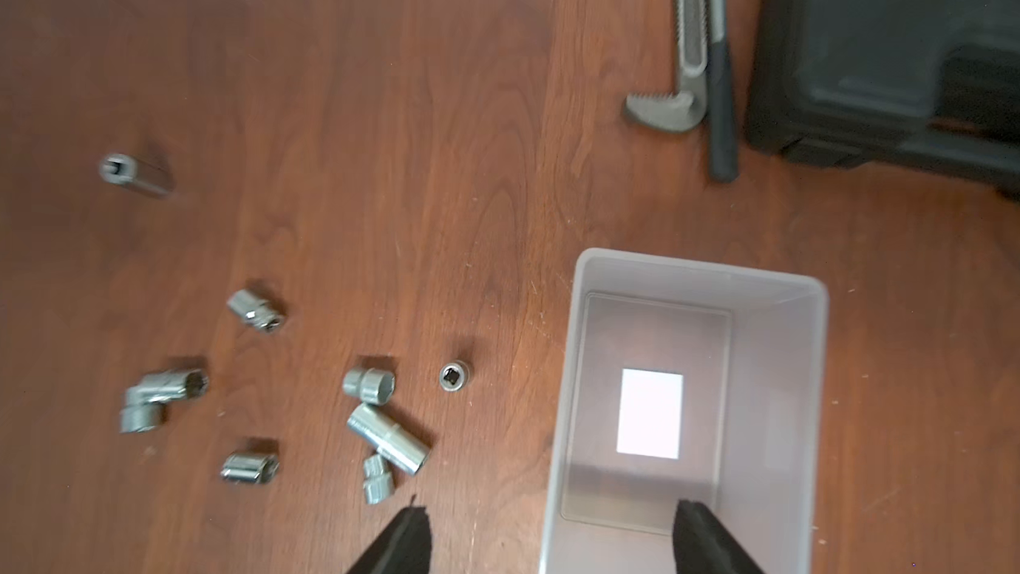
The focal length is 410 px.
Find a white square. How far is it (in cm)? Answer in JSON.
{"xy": [646, 432], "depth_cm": 24.6}
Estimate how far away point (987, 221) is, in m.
0.263
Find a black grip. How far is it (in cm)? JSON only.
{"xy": [723, 118], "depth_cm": 26.0}
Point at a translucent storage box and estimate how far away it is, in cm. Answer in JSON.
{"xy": [691, 391], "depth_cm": 24.8}
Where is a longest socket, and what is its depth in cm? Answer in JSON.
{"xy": [371, 424], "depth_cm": 23.9}
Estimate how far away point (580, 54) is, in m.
0.282
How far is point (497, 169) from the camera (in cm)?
27.1
